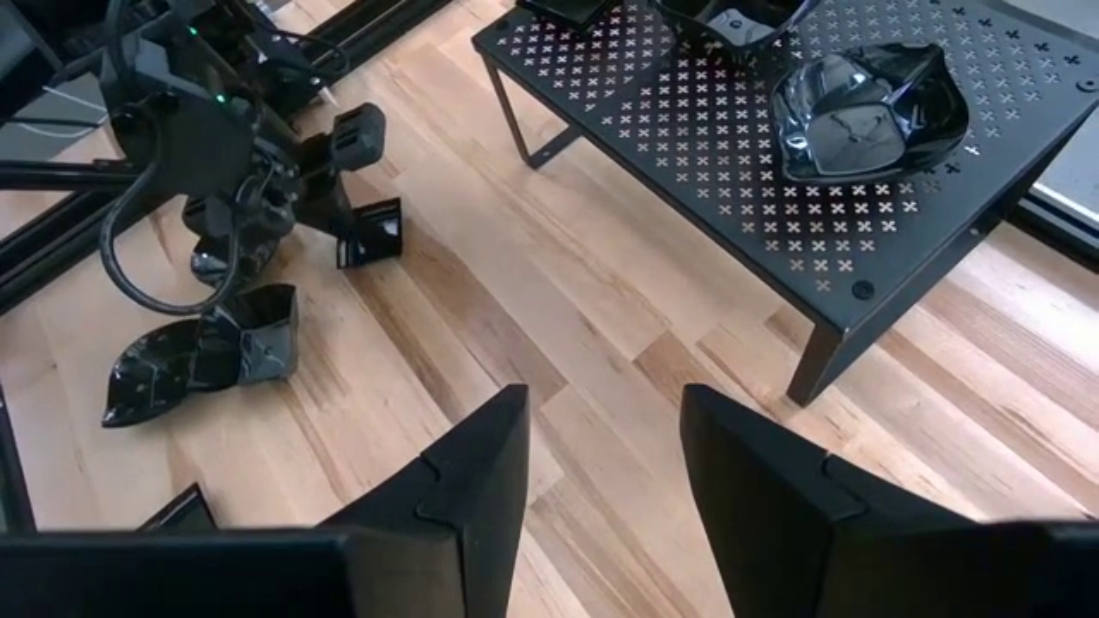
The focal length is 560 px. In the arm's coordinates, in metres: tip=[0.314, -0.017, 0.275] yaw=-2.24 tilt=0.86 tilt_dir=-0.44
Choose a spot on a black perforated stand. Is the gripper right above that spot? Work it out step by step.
Black perforated stand: at (852, 248)
Spot straight below the gripper: (690, 533)
Gap right in the picture ≈ 0.099 m
Gap up in the picture ≈ 0.119 m
Picture right, in the arm's axes = (cos(yaw), sin(yaw)) = (cos(-2.24), sin(-2.24)) = (-0.620, -0.784)
Picture up, in the arm's axes = (-sin(yaw), cos(yaw)) = (0.784, -0.620)
Move = gap right * picture right + gap up * picture up = 0.099 * (-0.620, -0.784) + 0.119 * (0.784, -0.620) = (0.032, -0.151) m
New position = tip + move = (0.314, -0.017) + (0.032, -0.151) = (0.346, -0.168) m
Length of the move = sqrt(0.032^2 + (-0.151)^2) = 0.154 m
Lined up (within 0.02 m)? 0.154 >= 0.02, so no
